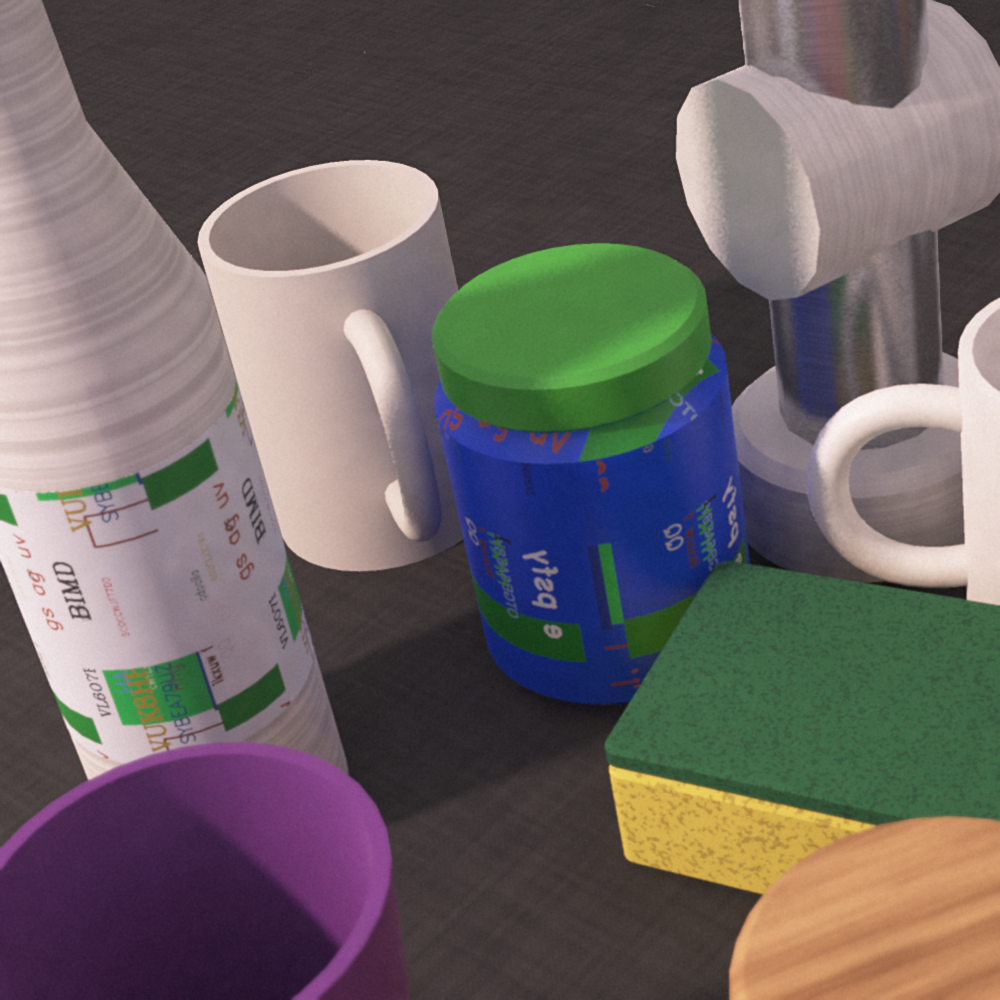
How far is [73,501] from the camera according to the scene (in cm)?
38.5

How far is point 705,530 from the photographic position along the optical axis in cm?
45.2

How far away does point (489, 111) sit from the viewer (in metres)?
0.790

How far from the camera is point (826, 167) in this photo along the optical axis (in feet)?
1.407

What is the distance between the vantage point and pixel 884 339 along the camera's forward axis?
470 mm

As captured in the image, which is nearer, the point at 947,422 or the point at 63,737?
the point at 947,422

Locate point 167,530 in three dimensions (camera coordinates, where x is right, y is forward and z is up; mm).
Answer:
(-69, 394, -6)

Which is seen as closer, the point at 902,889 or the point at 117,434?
the point at 902,889

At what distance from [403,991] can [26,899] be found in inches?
2.59

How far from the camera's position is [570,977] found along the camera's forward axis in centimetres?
40.9

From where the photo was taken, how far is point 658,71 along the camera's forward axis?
79.4 centimetres

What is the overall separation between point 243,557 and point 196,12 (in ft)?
1.978

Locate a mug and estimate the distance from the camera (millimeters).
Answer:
(327, 348), 499 millimeters

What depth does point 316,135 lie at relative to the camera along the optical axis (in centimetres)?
80.0

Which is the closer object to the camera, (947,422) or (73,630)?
(73,630)

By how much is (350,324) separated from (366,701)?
0.097 meters

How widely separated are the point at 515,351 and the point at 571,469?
0.098ft

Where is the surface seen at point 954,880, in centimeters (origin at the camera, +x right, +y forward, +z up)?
(6.1, 25.5, -5.1)
